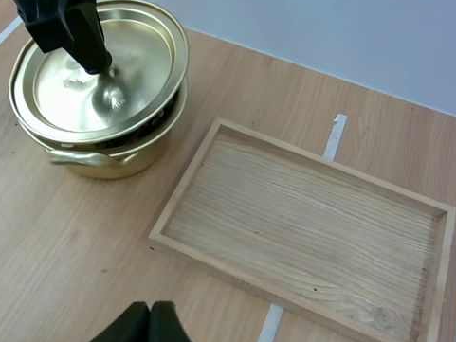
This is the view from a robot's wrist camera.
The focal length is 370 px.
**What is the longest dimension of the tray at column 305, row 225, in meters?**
0.260 m

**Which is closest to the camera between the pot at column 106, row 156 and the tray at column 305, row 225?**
the pot

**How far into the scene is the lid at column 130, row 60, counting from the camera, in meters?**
0.346 m

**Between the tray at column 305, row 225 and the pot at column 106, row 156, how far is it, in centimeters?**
20.1 cm

